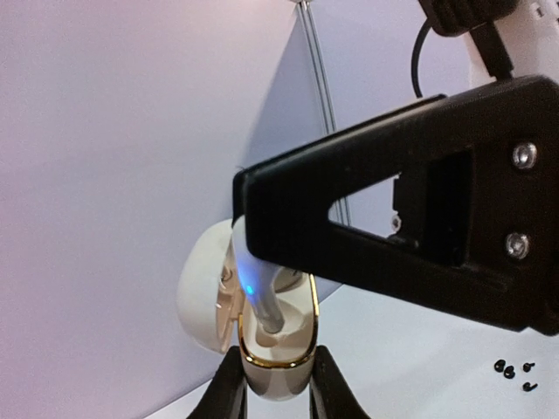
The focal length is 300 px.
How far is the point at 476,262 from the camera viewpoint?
0.200 ft

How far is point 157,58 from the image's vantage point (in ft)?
1.659

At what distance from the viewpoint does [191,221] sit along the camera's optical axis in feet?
1.877

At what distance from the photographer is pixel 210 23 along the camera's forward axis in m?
0.590

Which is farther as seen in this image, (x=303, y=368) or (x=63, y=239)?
(x=63, y=239)

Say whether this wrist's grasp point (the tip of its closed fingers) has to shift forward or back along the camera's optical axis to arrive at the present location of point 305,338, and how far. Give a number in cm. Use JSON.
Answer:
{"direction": "back", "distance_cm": 2.1}

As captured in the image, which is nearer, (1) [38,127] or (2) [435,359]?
(1) [38,127]

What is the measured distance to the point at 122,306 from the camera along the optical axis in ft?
1.518

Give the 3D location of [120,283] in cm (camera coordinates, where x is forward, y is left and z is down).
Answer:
(46.4, 27.5, 13.8)

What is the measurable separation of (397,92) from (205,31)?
0.521 metres

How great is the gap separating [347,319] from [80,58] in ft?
2.750

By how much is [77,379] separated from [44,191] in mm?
333

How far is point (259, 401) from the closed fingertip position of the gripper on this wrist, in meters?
0.523

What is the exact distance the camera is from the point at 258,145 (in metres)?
0.703

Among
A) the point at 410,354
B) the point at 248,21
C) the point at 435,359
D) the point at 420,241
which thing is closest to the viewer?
the point at 420,241

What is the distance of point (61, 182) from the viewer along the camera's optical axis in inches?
15.54

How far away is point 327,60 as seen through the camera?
2.792 ft

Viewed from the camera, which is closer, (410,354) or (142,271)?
(142,271)

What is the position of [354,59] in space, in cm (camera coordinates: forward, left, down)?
(78.8, -22.8, -43.0)

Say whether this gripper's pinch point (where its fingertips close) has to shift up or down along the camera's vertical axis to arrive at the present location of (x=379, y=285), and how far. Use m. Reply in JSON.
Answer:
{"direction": "up", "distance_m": 0.036}

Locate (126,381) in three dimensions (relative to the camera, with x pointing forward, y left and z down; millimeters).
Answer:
(450, 289, 339)

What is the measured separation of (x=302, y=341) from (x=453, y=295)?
1.54 inches

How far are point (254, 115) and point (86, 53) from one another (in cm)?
40.6

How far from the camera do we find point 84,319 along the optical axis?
16.13 inches

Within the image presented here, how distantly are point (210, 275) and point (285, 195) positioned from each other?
0.033m

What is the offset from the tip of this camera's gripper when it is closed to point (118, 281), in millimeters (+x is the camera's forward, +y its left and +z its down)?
(368, 279, 82)

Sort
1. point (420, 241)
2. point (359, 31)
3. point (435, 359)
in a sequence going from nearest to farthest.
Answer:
point (420, 241)
point (435, 359)
point (359, 31)
